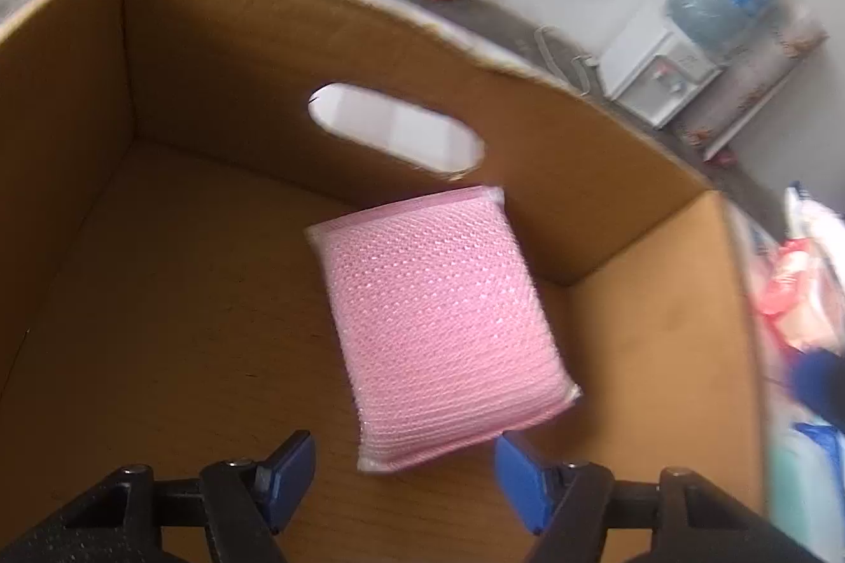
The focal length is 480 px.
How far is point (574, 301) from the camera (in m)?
0.255
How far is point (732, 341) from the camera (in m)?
0.154
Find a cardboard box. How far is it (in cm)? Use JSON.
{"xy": [110, 187], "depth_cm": 20.4}
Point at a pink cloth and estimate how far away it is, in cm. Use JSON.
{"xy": [450, 350], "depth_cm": 19.1}
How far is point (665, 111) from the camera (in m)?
1.396
